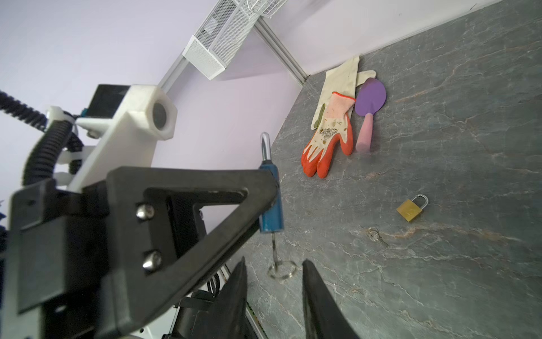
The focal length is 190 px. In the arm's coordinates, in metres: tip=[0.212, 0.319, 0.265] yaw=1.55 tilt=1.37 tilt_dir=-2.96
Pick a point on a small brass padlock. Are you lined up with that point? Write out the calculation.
Small brass padlock: at (409, 210)
Where the gripper would land if lowered vertically: (431, 330)
Gap right in the picture ≈ 0.044 m (measured parallel to the ground, though from here the point appears left of the landing spot)
Gap up in the picture ≈ 0.125 m
Picture right, in the arm's axes = (cos(yaw), sin(yaw)) = (cos(1.55), sin(1.55)) = (0.021, 1.000)
Picture up, in the arm's axes = (-sin(yaw), cos(yaw)) = (-1.000, 0.021)
Move = gap right × picture right + gap up × picture up = 0.044 × (0.021, 1.000) + 0.125 × (-1.000, 0.021) = (-0.124, 0.047) m
Goal = tip + move = (0.212, 0.319) + (-0.124, 0.047) = (0.088, 0.366) m
Distance to move = √((-0.124)² + 0.047²) = 0.133 m
Lined up (within 0.02 m)? 0.133 ≥ 0.02, so no
